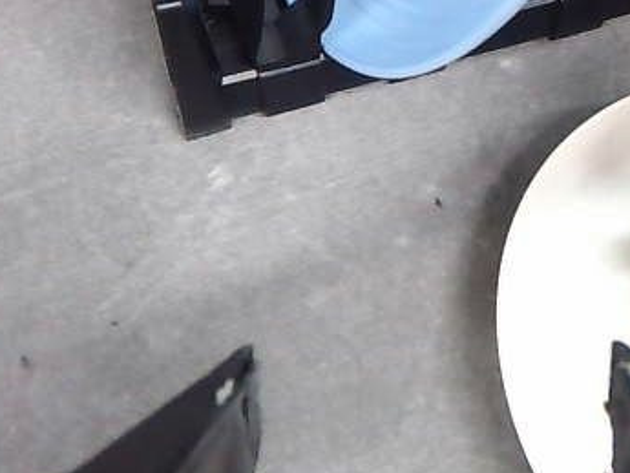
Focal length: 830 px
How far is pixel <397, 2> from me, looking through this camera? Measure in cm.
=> The camera is 29.1 cm from pixel <397, 2>.
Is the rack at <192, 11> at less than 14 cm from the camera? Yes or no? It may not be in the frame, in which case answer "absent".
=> No.
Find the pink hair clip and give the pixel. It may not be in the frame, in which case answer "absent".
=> absent
